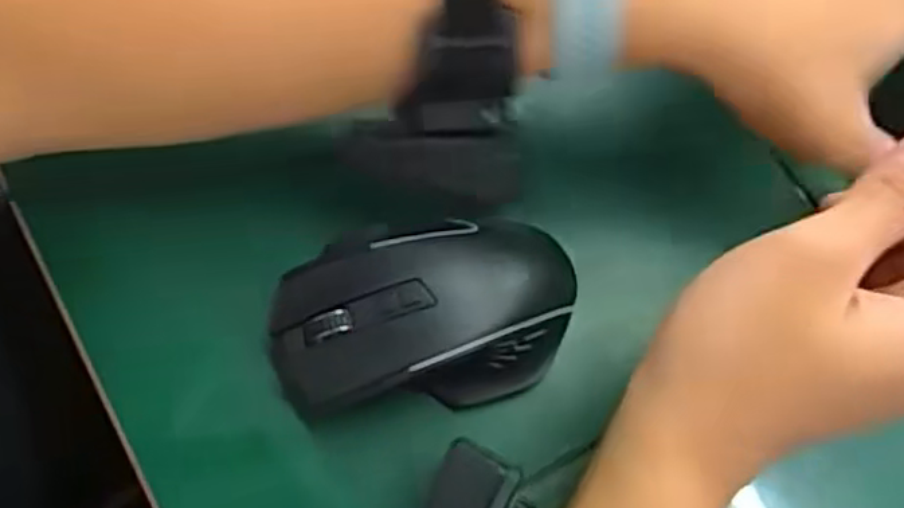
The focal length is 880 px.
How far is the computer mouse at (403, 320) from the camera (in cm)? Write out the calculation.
Edges: (267, 330), (575, 305)
Physical span ≈ 12.2 cm
Apparent span = √((575 − 267)² + (330 − 305)²) = 309 px
Depth = focal length × physical span / apparent span = 880 × 12.2 / 309 = 34.7 cm
